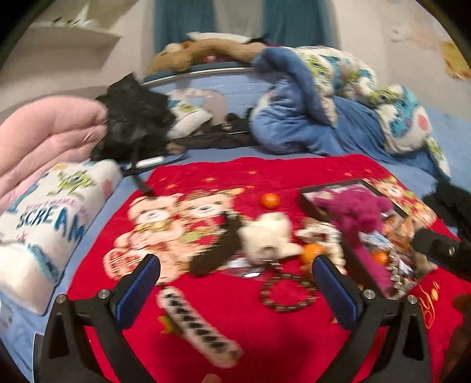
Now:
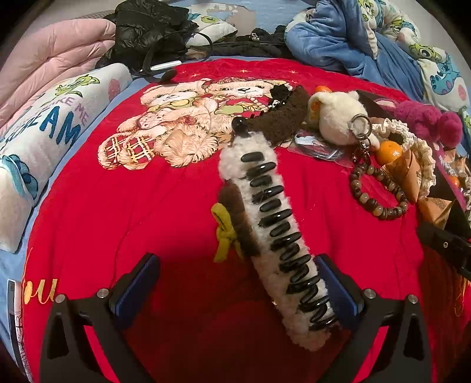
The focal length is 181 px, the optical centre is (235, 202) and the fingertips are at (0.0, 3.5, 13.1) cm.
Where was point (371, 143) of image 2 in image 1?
[287, 255]
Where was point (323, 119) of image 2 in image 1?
[243, 250]
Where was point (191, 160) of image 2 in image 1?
[164, 281]
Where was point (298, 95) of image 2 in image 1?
[237, 224]
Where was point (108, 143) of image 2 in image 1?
[110, 257]
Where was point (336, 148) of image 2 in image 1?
[258, 266]
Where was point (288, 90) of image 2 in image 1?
[230, 219]
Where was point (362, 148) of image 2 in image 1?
[273, 266]
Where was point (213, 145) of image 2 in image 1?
[177, 271]
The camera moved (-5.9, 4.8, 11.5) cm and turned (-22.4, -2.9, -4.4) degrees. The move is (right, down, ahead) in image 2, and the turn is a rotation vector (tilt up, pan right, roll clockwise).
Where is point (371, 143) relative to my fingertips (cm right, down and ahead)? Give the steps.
Same point in image 1: (287, 255)
Lens distortion: too large to triangulate
Estimated depth ≈ 14.8 cm
Right of the camera ≈ 14.9 cm
Down from the camera ≈ -6.5 cm
From the fingertips = (right, down, depth) - fingertips = (14.9, -6.5, 14.8) - (0.0, 3.5, 13.1) = (14.9, -10.0, 1.7) cm
Is that point where the fingertips would close? no
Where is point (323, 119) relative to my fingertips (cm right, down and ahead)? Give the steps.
Same point in image 1: (243, 250)
Lens distortion: too large to triangulate
Estimated depth ≈ 14.4 cm
Right of the camera ≈ 8.3 cm
Down from the camera ≈ -7.8 cm
From the fingertips = (right, down, depth) - fingertips = (8.3, -7.8, 14.4) - (0.0, 3.5, 13.1) = (8.3, -11.3, 1.3) cm
Is that point where the fingertips would close? no
